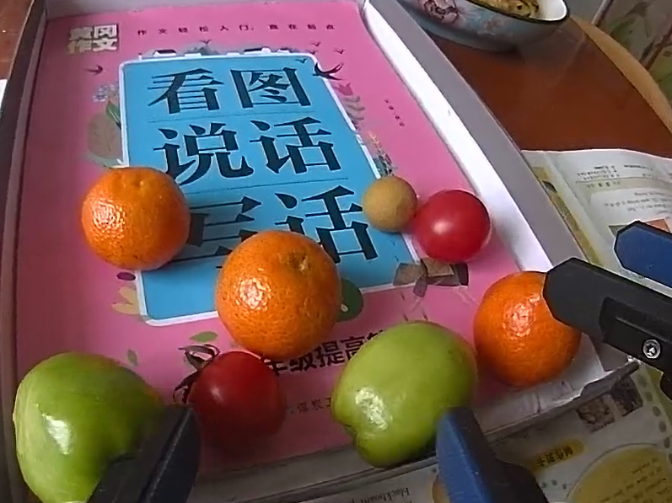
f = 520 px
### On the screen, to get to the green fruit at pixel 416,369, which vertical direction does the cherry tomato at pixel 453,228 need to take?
down

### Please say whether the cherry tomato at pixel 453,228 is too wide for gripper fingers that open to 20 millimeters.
Yep

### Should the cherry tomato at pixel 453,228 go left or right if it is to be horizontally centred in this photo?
left

